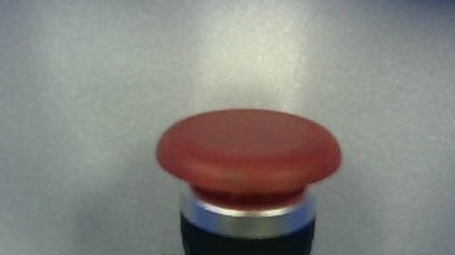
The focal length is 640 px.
If the two vertical halves of the frame changed places, would the white foam be found to the left of the centre line? Answer: no
If you swept your gaze across the photo from one side edge to the other, which edge, left or right, should you start from to reach the white foam as early as possible? Answer: left
Which of the white foam or the red button at [244, 158] would a wiper moving upward from the image's bottom border reach sooner? Answer: the red button
Suppose the wrist-camera picture is spun 180 degrees. Of the red button at [244, 158] or the white foam, which ends up closer to the image's bottom? Answer: the white foam
